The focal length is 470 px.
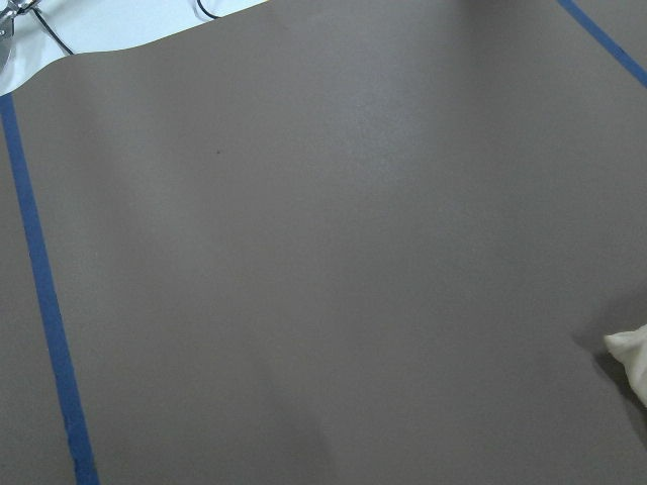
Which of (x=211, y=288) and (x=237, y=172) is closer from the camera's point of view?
(x=211, y=288)

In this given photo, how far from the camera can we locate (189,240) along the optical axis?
10.83 inches

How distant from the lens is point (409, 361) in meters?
0.24

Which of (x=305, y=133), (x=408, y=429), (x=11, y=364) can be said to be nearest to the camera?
(x=408, y=429)

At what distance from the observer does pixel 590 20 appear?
338 millimetres

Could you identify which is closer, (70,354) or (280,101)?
(70,354)

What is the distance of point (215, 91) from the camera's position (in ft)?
1.06

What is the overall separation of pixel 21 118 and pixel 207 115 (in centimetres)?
12.9

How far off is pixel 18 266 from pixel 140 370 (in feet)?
0.33

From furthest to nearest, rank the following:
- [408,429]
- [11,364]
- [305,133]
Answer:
[305,133] > [11,364] > [408,429]

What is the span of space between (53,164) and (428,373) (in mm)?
264

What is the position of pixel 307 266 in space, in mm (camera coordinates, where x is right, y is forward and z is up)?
(-9, 265, -12)

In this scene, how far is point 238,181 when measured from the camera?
292 mm

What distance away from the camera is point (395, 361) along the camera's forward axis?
0.24 meters

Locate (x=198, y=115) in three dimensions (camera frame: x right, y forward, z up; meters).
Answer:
(-0.084, 0.315, 0.087)

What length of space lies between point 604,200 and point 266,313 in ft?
0.68

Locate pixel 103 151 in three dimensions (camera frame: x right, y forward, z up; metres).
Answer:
(-0.143, 0.306, 0.061)

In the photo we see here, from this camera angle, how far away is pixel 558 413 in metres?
0.23

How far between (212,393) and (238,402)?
0.046 ft

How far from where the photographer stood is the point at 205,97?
1.056 ft

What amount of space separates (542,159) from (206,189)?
20.7 centimetres

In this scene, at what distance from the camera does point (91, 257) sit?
0.896ft

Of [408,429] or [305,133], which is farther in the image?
[305,133]
